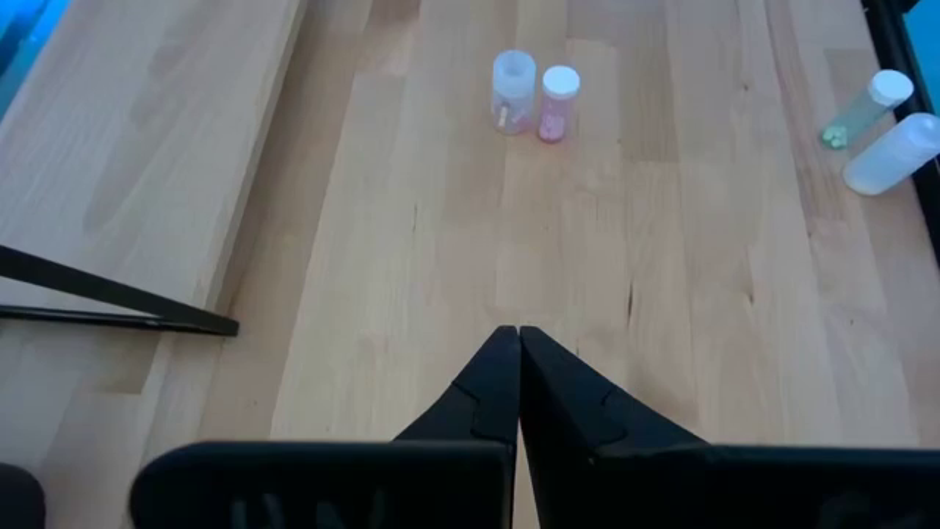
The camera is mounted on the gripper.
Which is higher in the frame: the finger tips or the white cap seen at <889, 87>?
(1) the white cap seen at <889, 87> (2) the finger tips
1
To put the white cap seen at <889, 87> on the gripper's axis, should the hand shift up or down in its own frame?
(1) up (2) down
1
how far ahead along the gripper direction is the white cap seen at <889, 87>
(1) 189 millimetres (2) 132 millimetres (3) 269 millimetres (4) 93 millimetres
3
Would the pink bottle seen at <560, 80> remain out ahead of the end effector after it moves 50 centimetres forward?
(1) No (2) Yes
1
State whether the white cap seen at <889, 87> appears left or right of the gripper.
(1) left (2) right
2
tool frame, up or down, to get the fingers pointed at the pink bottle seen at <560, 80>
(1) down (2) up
2
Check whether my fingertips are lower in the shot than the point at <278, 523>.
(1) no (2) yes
1
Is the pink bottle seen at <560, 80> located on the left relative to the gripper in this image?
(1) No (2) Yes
1
